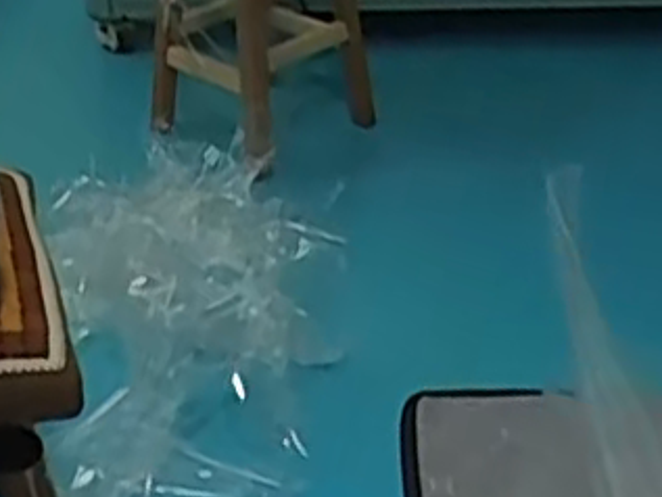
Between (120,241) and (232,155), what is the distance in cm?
33.0

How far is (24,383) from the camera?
89.5 cm

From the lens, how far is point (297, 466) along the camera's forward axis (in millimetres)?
1499

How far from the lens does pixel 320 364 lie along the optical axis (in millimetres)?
1659

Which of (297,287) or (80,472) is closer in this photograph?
(80,472)

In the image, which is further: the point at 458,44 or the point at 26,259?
the point at 458,44

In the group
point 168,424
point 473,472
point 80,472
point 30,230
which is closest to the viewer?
point 473,472

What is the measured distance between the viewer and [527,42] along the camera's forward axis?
2.194 metres

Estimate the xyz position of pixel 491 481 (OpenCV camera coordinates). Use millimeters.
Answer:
(107, 156, 821)

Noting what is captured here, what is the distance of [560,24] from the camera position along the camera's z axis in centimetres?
218.6

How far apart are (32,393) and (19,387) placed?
0.035 ft

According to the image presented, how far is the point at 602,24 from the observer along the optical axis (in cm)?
219.3

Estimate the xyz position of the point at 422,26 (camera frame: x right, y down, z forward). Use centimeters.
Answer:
(16.8, -40.7, 218.4)

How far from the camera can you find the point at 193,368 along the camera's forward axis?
154.3cm

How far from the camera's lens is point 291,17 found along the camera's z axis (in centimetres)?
212.5

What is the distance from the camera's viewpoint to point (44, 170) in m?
2.662

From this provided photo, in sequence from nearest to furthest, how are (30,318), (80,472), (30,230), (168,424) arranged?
(30,318) < (30,230) < (80,472) < (168,424)

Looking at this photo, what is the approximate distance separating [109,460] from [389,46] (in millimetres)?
982

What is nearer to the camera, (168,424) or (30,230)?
(30,230)

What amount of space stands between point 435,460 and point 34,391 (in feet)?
0.996

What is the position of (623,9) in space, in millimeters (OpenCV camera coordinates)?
(527, -432, 2172)

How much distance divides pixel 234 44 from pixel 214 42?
4.4cm

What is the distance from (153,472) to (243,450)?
0.398 ft
